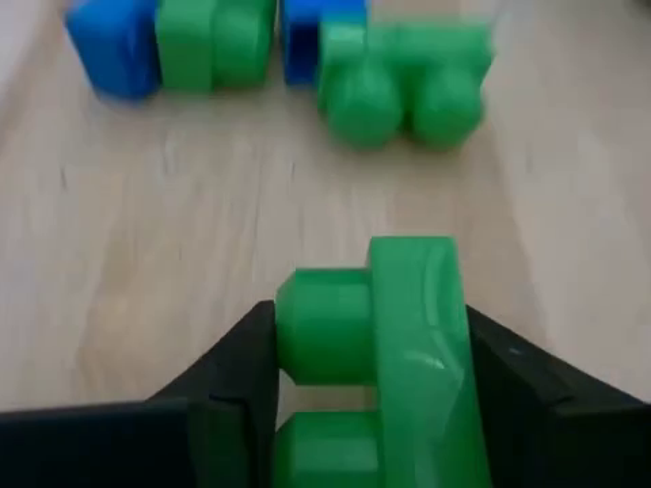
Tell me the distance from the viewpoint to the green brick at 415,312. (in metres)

0.088 m from the camera.

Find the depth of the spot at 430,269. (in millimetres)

Its depth is about 93 mm.

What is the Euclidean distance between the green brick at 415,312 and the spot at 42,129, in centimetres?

About 14.7 cm apart.

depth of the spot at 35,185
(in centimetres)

Looks like 14.4 cm.

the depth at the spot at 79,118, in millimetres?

Maybe 159 mm.

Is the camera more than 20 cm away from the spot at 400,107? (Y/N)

N

